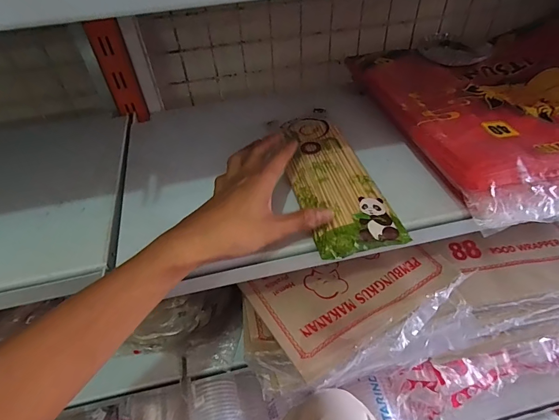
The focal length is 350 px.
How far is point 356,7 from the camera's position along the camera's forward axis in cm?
55.5

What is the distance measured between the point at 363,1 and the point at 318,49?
0.315ft

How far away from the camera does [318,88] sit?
62.8 centimetres

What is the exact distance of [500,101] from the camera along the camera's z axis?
451 mm

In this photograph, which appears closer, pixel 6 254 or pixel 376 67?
pixel 6 254

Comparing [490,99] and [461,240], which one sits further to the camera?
[461,240]

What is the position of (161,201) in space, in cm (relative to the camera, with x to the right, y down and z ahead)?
(-13.9, -1.0, 41.6)

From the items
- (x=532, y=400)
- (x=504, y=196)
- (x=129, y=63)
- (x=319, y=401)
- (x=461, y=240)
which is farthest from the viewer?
(x=532, y=400)

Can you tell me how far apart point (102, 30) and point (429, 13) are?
1.666ft

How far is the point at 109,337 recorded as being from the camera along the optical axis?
0.26 metres

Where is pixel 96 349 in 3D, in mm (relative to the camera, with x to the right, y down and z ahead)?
(-129, 98, 249)

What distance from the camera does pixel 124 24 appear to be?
49.0 cm

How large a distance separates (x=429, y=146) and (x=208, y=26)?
363 mm

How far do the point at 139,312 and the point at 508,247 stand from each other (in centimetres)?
57.5

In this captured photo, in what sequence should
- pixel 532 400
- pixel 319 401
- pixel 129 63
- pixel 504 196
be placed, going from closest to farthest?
pixel 504 196 < pixel 319 401 < pixel 129 63 < pixel 532 400

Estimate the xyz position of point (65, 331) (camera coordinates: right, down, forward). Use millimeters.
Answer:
(-144, 82, 237)

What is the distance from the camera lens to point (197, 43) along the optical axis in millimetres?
536

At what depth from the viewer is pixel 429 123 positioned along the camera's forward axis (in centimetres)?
42.0

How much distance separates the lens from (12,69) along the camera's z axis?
1.742 ft

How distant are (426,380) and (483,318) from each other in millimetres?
195

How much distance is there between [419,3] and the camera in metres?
0.57

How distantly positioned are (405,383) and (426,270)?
0.25m

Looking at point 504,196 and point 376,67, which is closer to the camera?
point 504,196
